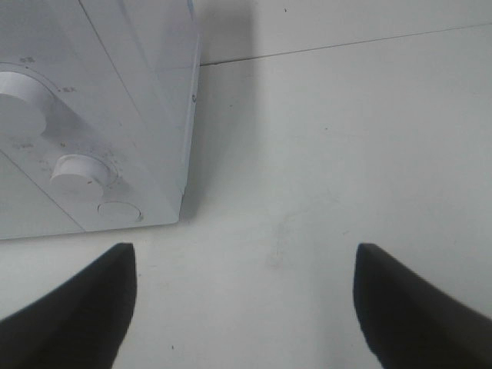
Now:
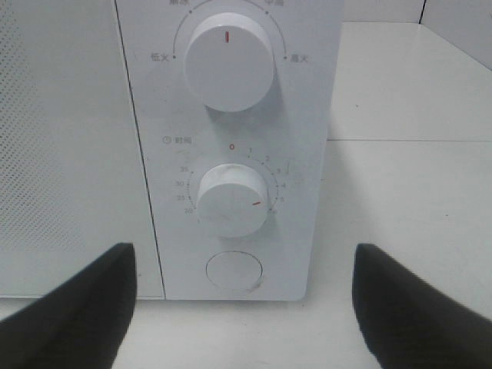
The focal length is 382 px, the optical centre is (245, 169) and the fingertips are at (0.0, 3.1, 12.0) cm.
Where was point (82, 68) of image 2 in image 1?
out of view
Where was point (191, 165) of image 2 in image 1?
[44, 158]
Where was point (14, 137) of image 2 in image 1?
out of view
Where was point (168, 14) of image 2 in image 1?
out of view
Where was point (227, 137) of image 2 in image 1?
[55, 140]
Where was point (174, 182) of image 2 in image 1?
[40, 169]
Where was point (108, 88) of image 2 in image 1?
out of view
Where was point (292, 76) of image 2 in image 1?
[71, 99]
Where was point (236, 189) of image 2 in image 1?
[70, 176]
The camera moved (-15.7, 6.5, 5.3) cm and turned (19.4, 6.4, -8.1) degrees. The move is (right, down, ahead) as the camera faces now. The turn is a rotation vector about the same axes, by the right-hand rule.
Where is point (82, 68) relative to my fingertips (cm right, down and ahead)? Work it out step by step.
Same point in image 1: out of view, so can't triangulate
Depth by eye: about 18.1 cm
Right of the camera: about -7.6 cm
Down from the camera: about -4.7 cm
Offset = (right, down, depth) - fingertips = (-7.6, -4.7, 18.1) - (0.0, 3.1, 12.0) = (-7.6, -7.8, 6.1) cm
Would closing now pinch that exact spot? no
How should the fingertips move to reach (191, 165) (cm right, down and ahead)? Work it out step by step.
Same point in image 1: (44, 158)
Lens distortion: small
With the camera's turn undone = (44, 158) rotated by (-19.4, -6.4, 8.1) degrees = (-29, 259)
Shift in x = -29 - 191 = -220 px
Pixels from centre = -29 - 245 = -274 px
Depth = (focal length * move right - pixels from centre * move ahead) / shift = (382 * (-15.7) - (-274) * 5.3) / (-220) = (-5997.4 - (-1452.2)) / (-220) = -4545.2 / (-220) = 20.7 cm
Right of the camera = (x - centre x) * depth / focal length = (191 - 245) * 20.7 / 382 = -2.9 cm
Down from the camera = (y - centre y) * depth / focal length = (165 - 169) * 20.7 / 382 = -0.2 cm
Offset = (right, down, depth) - fingertips = (-2.9, -0.2, 20.7) - (0.0, 3.1, 12.0) = (-2.9, -3.3, 8.7) cm
Would closing now pinch that exact spot? no
